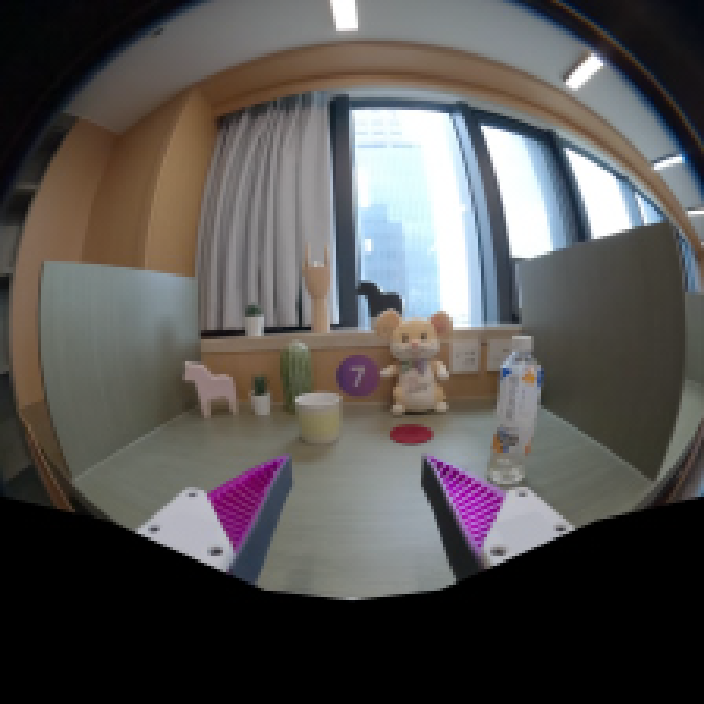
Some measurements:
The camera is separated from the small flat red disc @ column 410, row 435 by 21.1 inches.
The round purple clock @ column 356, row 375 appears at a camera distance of 30.1 inches.
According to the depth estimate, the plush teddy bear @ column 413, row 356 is 25.6 inches from the camera.
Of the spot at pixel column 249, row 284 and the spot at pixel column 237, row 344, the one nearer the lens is the spot at pixel column 237, row 344.
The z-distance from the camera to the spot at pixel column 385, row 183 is 50.1 inches.
